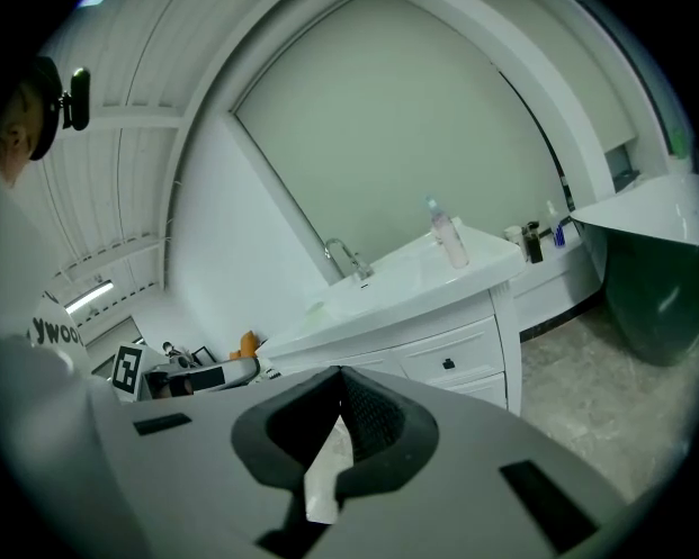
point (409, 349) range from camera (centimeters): 44.5
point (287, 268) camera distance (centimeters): 111.3
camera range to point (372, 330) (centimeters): 41.8
